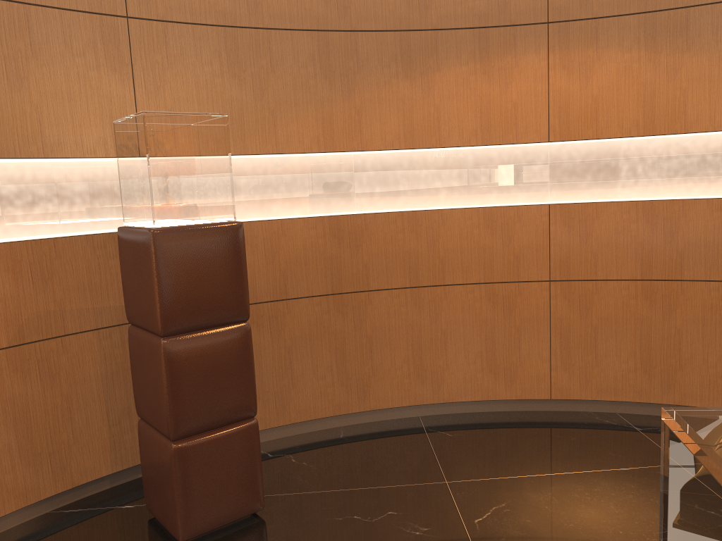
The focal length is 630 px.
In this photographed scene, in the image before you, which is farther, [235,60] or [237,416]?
[235,60]

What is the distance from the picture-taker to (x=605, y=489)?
3265 mm

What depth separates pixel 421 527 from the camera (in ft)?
9.85

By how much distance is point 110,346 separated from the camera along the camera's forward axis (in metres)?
3.45

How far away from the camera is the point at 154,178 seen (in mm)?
2717

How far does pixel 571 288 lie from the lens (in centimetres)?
419

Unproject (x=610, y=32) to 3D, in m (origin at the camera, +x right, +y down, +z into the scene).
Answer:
(1.56, -1.49, 3.91)

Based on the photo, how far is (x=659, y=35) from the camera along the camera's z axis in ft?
12.6

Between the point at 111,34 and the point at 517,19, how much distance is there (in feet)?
8.03

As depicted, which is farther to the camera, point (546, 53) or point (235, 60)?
point (546, 53)

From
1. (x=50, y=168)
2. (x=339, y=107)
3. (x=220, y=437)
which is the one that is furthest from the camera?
(x=339, y=107)

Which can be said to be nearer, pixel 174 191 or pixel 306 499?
pixel 174 191

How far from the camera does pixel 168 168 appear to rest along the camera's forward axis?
2.75 metres

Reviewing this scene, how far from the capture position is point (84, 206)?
10.9ft

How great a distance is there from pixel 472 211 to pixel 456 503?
1.88 metres

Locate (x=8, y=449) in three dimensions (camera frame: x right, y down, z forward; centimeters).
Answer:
(-175, 89, 310)

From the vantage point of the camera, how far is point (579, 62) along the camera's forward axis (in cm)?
397

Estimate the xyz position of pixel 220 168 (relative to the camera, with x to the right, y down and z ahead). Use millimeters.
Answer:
(-653, -473, 2904)

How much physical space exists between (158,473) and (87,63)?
212 cm

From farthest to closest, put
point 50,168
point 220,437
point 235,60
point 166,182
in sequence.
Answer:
point 235,60
point 50,168
point 220,437
point 166,182

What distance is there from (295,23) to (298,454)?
8.71 ft

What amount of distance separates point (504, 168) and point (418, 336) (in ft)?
4.15

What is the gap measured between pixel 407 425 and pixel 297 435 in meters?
0.74
